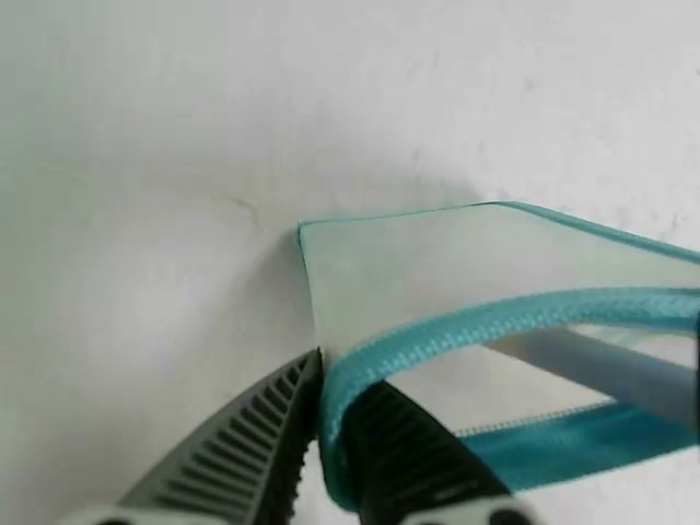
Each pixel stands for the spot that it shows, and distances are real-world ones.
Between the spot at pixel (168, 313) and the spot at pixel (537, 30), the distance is 0.288 metres.
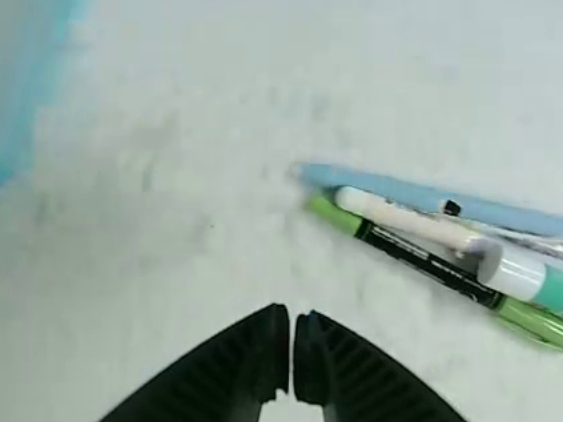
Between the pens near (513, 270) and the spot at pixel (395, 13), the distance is 0.149 metres.
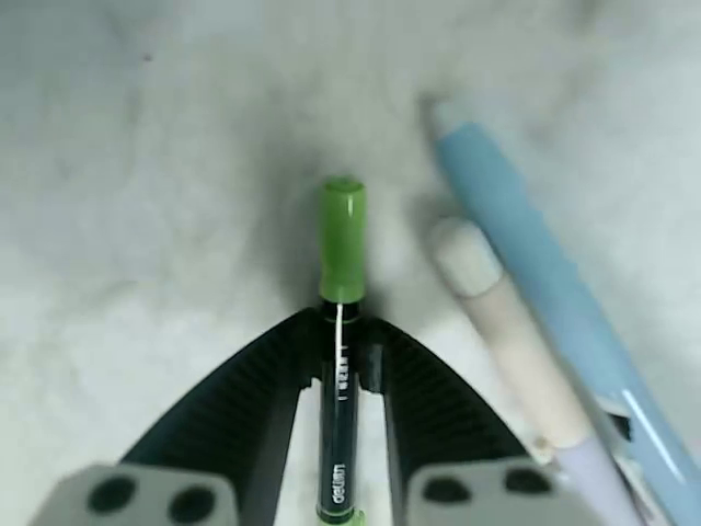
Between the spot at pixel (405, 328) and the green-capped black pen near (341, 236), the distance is 0.030 metres.
